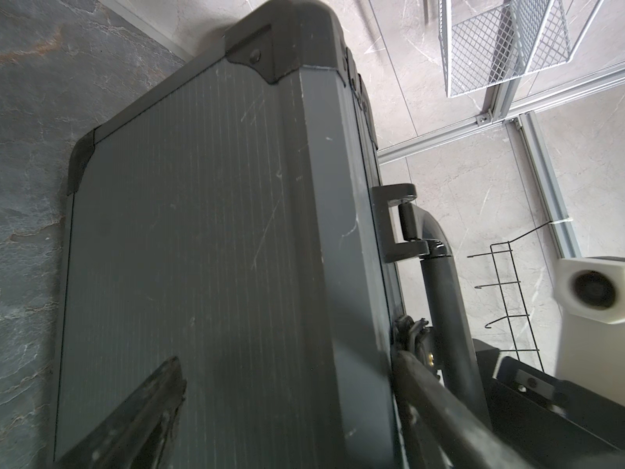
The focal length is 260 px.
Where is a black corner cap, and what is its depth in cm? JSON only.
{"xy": [288, 34], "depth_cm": 11.0}
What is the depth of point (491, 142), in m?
0.684
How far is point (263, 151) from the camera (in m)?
0.109
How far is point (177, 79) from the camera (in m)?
0.146
